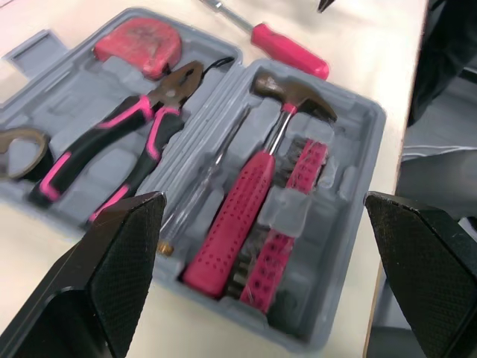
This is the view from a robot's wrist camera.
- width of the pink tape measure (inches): 2.4
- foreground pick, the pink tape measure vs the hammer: hammer
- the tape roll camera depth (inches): 7.6
